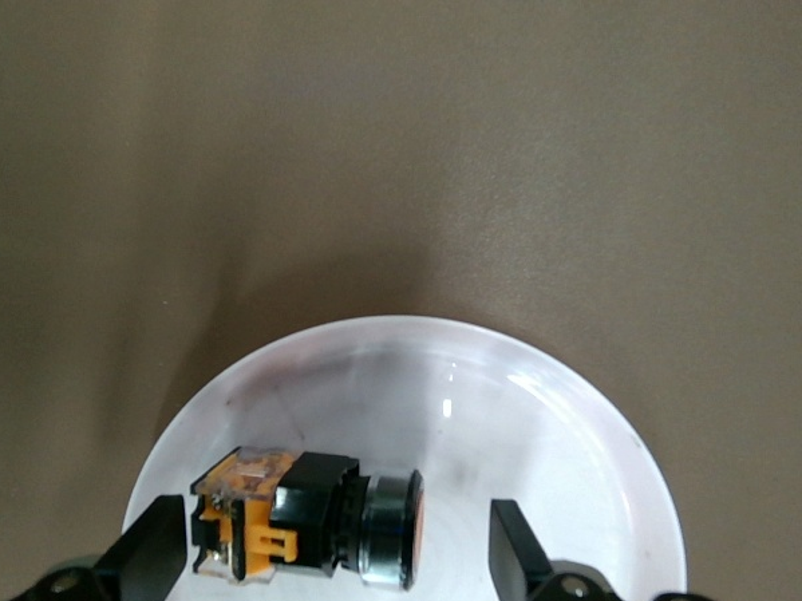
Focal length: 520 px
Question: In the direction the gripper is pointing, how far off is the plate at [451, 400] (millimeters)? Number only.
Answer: 13

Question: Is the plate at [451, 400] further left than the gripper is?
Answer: Nope.

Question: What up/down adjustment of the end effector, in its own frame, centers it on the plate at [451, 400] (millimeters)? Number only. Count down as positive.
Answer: -33

